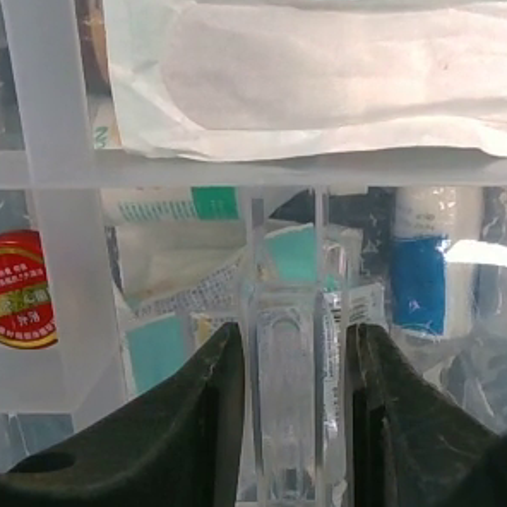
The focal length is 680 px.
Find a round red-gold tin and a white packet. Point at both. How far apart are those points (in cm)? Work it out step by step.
Round red-gold tin: at (4, 280), depth: about 13.5 cm
White packet: at (221, 74), depth: about 11.8 cm
Difference across the image: about 6.0 cm
Depth difference = 13.5 - 11.8 = 1.7 cm
Straight-line distance = sqrt(difference across the image^2 + depth difference^2) = sqrt(6.0^2 + 1.7^2) = 6.2 cm
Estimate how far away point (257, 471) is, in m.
0.146
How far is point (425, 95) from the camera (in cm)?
11.9
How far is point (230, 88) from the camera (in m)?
0.119
